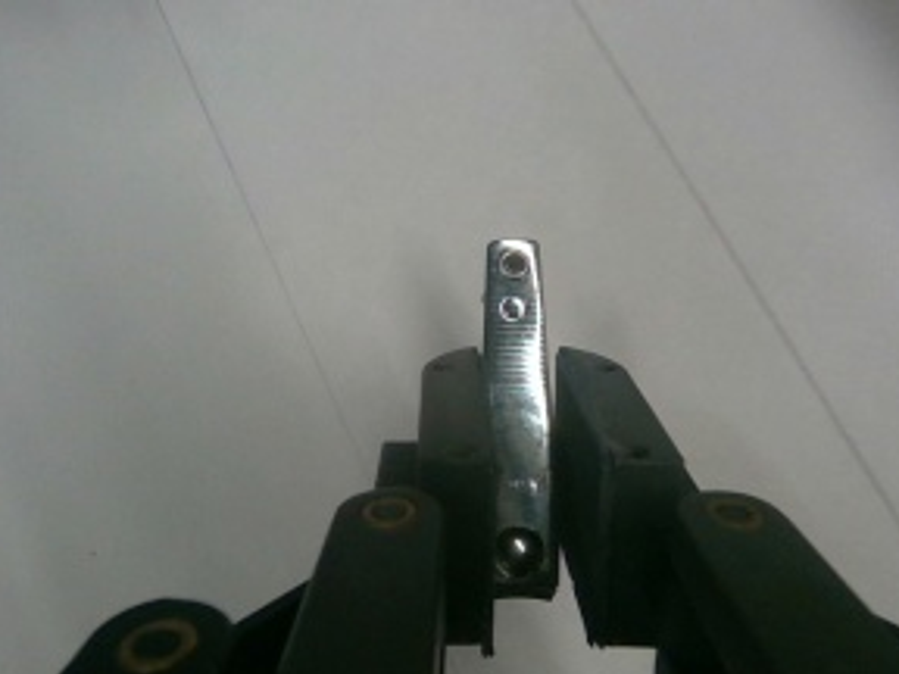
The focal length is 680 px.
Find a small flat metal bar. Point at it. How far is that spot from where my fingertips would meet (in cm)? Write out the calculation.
Where the fingertips would meet: at (511, 413), depth: about 11.2 cm
Small flat metal bar: at (516, 400), depth: about 9.0 cm
Forward = object depth - fingertip depth = 9.0 - 11.2 = -2.2 cm
Right of the fingertips: about -0.1 cm
Down from the fingertips: about -0.3 cm
Distance = sqrt(forward^2 + right^2 + down^2) = sqrt((-2.2)^2 + (-0.1)^2 + (-0.3)^2) = 2.2 cm
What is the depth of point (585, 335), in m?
0.146
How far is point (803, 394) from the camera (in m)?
0.142
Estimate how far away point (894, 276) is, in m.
0.148
